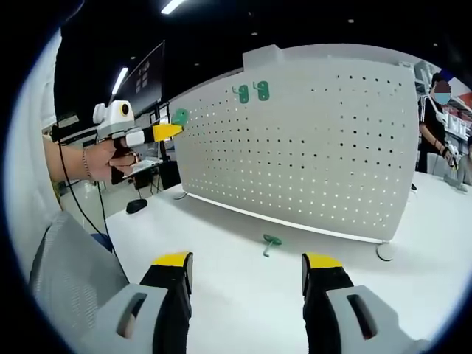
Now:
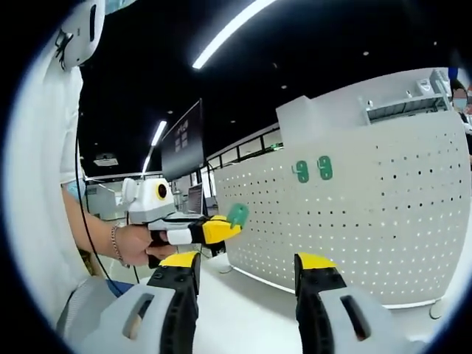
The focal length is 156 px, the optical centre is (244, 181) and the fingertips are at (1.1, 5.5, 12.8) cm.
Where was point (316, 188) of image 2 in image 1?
[254, 108]
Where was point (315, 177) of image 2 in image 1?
[254, 98]
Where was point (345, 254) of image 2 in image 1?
[291, 181]
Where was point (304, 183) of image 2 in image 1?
[244, 103]
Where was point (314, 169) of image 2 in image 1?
[253, 92]
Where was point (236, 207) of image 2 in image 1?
[179, 112]
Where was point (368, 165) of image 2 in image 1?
[305, 91]
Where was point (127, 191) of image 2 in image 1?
[97, 114]
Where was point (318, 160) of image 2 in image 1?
[257, 84]
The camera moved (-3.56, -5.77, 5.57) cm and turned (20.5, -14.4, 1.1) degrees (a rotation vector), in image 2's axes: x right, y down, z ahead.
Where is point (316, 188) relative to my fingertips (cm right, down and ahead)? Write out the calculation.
Match in image 1: (254, 108)
Lens distortion: too large to triangulate
Estimated depth ≈ 28.1 cm
Right of the camera ≈ 13.8 cm
Down from the camera ≈ 1.4 cm
Offset = (right, down, depth) - fingertips = (13.8, 1.4, 28.1) - (1.1, 5.5, 12.8) = (12.7, -4.1, 15.3) cm
Between the fingers? no
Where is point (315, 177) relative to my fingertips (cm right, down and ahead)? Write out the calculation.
Match in image 1: (254, 98)
Lens distortion: too large to triangulate
Estimated depth ≈ 28.0 cm
Right of the camera ≈ 13.6 cm
Down from the camera ≈ -0.8 cm
Offset = (right, down, depth) - fingertips = (13.6, -0.8, 28.0) - (1.1, 5.5, 12.8) = (12.5, -6.3, 15.2) cm
Between the fingers? no
